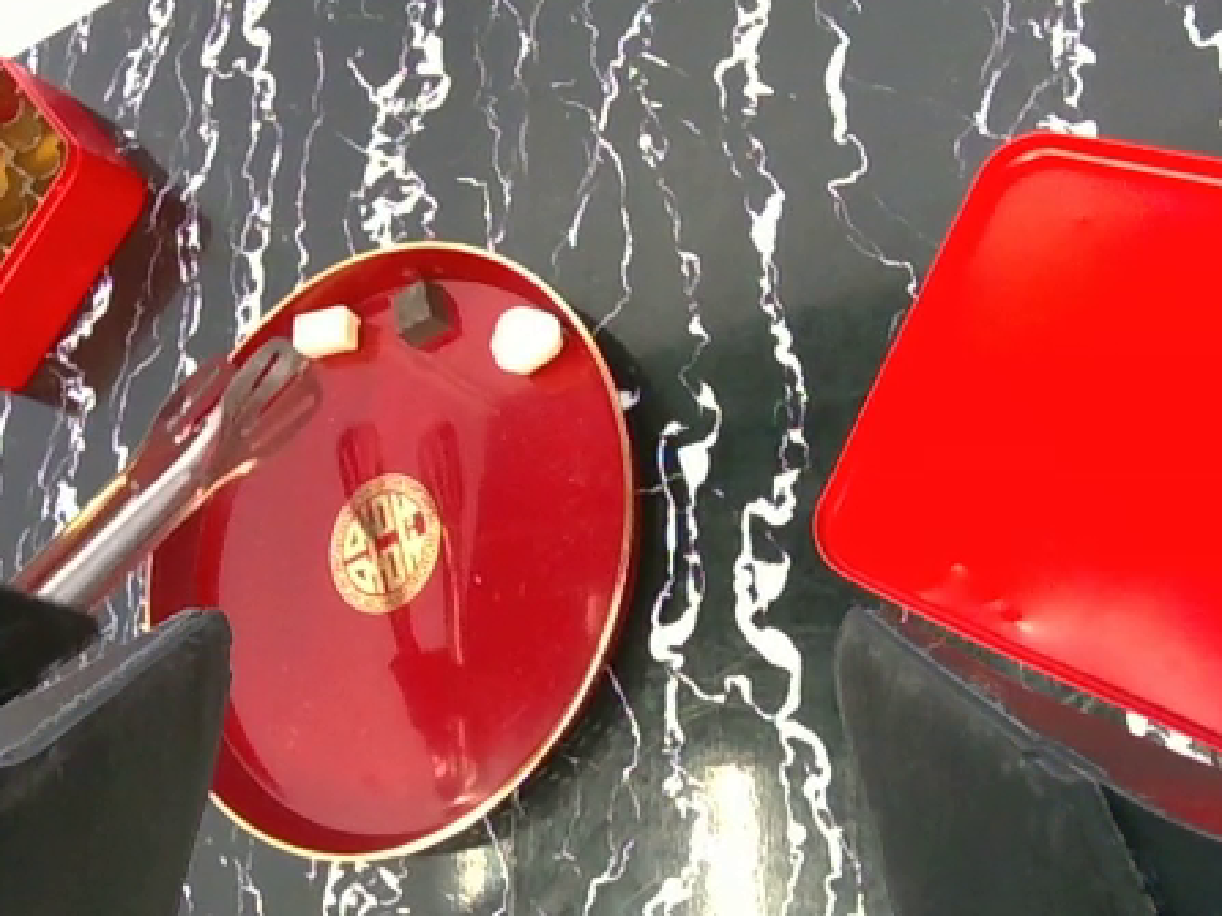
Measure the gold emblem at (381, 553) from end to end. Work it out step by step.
Real size ≈ 7.1 cm
Edge pixels: (362, 611), (407, 476)
Size in pixels = √((407 − 362)² + (611 − 476)²) = 142 px
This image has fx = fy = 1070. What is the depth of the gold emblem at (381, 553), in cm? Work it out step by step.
Depth = focal length × real size ÷ size in pixels = 1070 × 7.1 ÷ 142 = 53.5 cm
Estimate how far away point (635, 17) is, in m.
0.537
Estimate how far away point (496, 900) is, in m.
0.464
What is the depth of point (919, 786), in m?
0.119
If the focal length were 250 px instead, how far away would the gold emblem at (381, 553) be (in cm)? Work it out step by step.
Depth = focal length × real size ÷ size in pixels = 250 × 7.1 ÷ 142 = 12.5 cm
